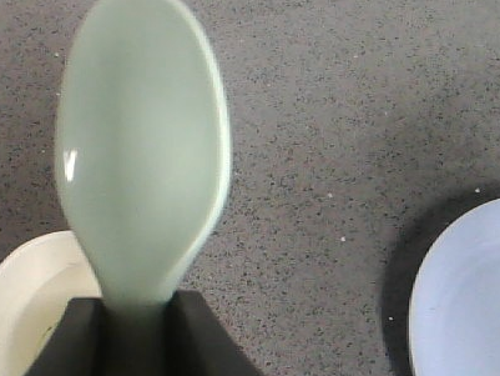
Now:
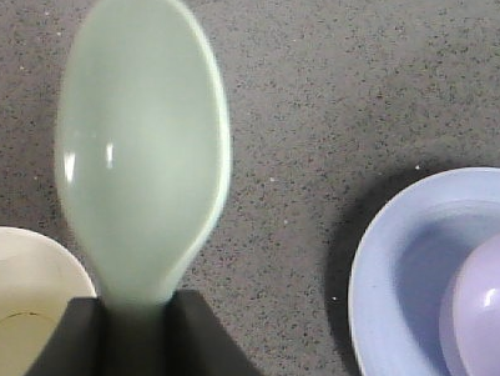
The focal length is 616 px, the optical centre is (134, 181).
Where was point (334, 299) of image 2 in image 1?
[390, 319]
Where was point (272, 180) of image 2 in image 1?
[330, 196]
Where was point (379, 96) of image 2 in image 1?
[440, 117]
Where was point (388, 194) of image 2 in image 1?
[449, 216]
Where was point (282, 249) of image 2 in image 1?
[339, 266]
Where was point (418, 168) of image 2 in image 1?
[478, 191]
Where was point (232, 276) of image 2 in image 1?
[288, 291]
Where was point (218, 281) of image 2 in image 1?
[274, 295]
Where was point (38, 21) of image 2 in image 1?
hidden
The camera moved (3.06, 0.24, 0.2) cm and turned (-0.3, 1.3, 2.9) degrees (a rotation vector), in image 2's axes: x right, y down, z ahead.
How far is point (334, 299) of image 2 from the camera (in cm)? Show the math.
Match in image 1: (390, 319)
Lens distortion: small
Corrected for the turn = (390, 319) rotated by (0.3, -1.3, -2.9) degrees = (380, 302)
Parallax in x = 380 - 334 = 46 px
Pixels from centre = 380 - 134 = 246 px
Depth = (focal length × move right - pixels from centre × move ahead) / parallax = (616 × 3.06 - 246 × 0.2) / 46 = (1884.96 - 49.2) / 46 = 1835.76 / 46 = 39.9 cm
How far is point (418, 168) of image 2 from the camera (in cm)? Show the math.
Match in image 1: (478, 191)
Lens distortion: too large to triangulate
Estimated depth ≈ 45.7 cm
